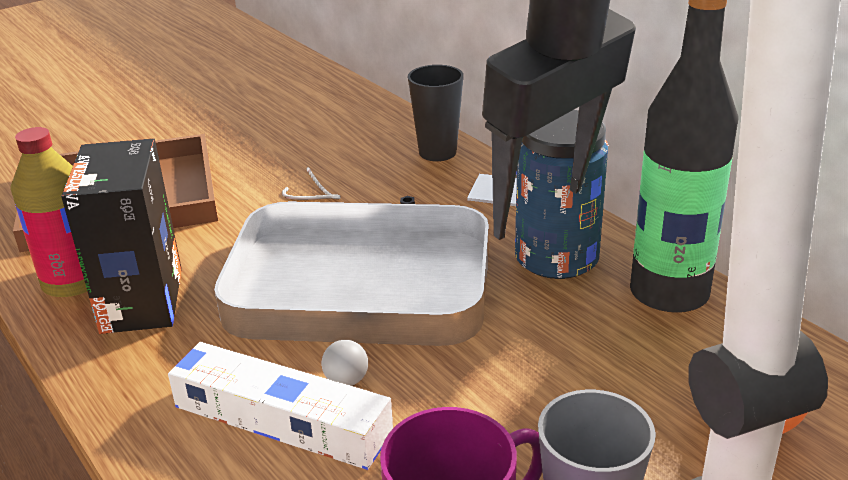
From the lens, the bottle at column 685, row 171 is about thirty-two inches away.
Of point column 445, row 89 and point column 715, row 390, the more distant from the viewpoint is point column 445, row 89.
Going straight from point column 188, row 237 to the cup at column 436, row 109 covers thirteen inches.
